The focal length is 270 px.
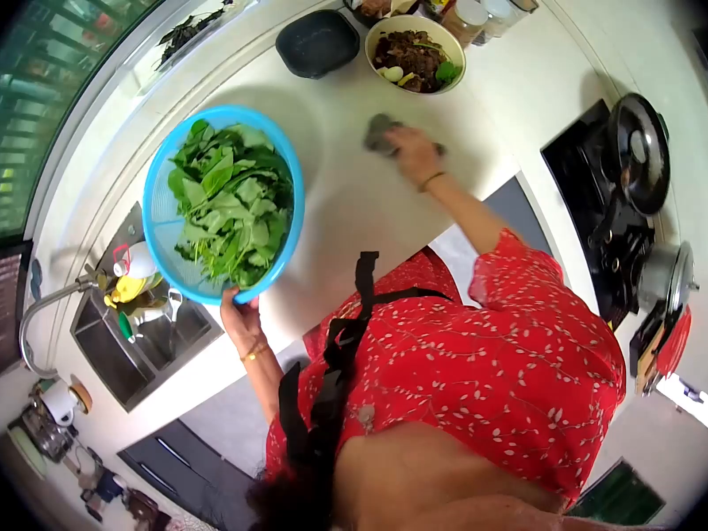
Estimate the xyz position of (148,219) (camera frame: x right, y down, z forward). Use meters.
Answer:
(-0.400, -0.082, 0.411)

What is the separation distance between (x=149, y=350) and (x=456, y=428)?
1.069 meters

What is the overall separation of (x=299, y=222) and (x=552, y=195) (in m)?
0.606

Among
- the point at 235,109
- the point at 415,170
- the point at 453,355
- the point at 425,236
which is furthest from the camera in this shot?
the point at 425,236

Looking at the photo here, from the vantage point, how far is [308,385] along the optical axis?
0.846 ft

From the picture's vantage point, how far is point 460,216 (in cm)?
40.6

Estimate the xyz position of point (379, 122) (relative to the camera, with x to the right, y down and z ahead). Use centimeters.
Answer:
(4.9, -28.4, 48.6)

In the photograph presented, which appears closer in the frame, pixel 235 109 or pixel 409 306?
pixel 409 306

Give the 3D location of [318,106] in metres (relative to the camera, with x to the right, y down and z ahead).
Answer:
(-0.077, -0.324, 0.488)

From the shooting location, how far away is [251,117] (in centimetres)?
38.1

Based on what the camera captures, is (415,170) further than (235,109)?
Yes

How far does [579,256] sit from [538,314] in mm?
642

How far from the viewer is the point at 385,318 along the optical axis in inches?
9.70

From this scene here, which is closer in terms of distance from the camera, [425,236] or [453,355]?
[453,355]

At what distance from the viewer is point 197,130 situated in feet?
1.247

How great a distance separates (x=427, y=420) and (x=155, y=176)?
21.93 inches

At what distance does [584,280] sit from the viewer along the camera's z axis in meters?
0.569

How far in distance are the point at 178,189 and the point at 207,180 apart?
3.28 inches

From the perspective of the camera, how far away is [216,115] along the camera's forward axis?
1.259 ft

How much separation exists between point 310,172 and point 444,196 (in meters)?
0.268

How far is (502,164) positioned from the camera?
0.535m

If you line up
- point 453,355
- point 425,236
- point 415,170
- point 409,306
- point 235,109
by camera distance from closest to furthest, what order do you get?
point 453,355 < point 409,306 < point 235,109 < point 415,170 < point 425,236

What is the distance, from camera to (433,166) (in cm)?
46.7
